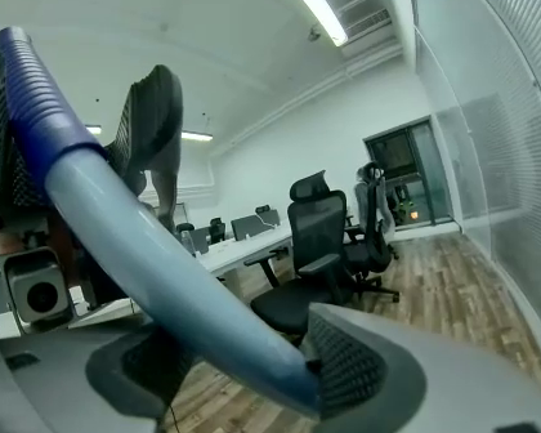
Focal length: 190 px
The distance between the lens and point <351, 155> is 3.36 meters.
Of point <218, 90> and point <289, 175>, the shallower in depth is point <218, 90>.
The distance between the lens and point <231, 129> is 4.56 meters.
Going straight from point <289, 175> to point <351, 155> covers 1.32 meters.
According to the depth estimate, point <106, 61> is 1.67 meters from the camera.
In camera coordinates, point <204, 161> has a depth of 5.06 meters.
